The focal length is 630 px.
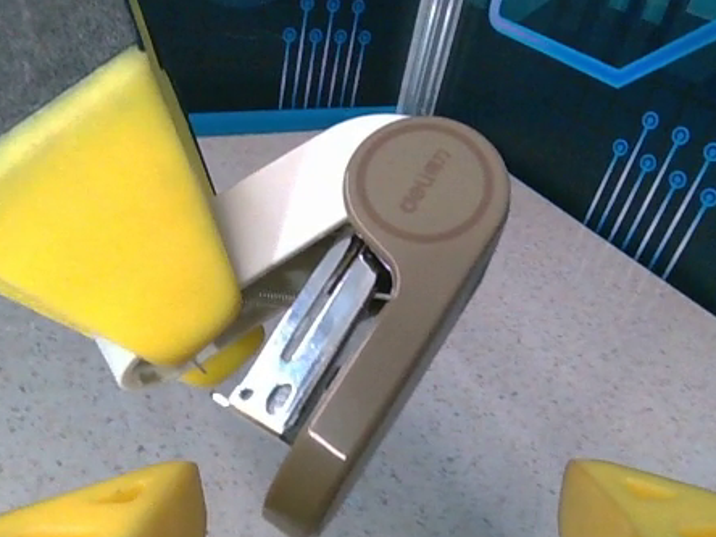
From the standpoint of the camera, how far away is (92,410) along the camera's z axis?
0.362m

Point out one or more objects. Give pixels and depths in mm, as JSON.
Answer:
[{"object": "stapler", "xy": [394, 292], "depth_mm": 90}]

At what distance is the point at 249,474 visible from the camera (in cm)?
34.6

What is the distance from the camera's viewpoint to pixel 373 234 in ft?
0.306

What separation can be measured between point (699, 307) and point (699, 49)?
9.67 inches

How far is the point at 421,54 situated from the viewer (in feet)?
2.836

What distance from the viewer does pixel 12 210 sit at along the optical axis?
0.072 m

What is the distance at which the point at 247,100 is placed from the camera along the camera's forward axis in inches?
31.17

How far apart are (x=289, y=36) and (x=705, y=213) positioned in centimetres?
51.0

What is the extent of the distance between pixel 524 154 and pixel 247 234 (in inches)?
29.13

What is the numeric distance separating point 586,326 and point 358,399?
0.484 metres

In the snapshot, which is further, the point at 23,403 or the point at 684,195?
the point at 684,195

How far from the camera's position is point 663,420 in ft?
1.466

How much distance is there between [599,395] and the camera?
45.7 centimetres

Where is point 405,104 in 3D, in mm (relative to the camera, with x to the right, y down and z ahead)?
(69, -238, 909)

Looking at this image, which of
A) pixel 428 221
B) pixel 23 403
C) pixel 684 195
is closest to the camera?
pixel 428 221

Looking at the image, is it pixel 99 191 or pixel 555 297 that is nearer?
pixel 99 191

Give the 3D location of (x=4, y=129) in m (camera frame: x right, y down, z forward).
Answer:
(-0.040, -0.016, 0.071)
